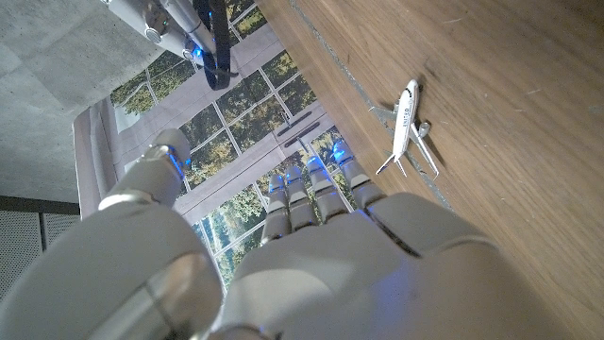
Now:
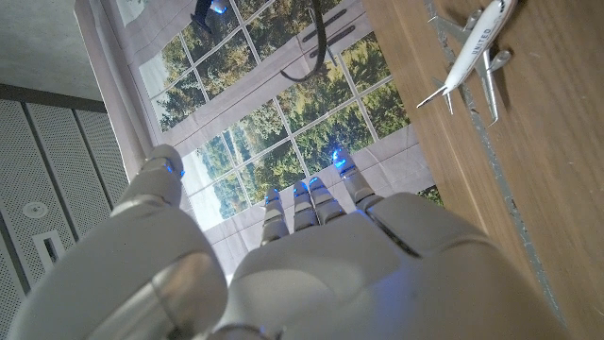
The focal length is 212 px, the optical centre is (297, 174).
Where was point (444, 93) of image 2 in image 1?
[395, 160]
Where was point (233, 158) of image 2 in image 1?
[211, 245]
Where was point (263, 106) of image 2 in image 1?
[243, 190]
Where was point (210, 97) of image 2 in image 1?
[192, 187]
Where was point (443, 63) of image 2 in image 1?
[389, 139]
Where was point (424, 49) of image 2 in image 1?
[373, 131]
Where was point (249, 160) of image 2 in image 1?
[228, 245]
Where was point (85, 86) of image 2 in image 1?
[62, 189]
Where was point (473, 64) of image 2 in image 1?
[407, 135]
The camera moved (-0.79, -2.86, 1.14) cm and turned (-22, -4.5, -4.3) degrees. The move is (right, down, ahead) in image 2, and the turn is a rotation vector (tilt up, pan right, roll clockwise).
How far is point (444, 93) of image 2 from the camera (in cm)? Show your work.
In image 1: (395, 160)
Lens distortion: small, but non-square pixels can throw off triangulation
Depth by eye ≈ 25.9 cm
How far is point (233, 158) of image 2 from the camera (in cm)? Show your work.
In image 1: (211, 245)
Lens distortion: small, but non-square pixels can throw off triangulation
Depth by eye ≈ 62.7 cm
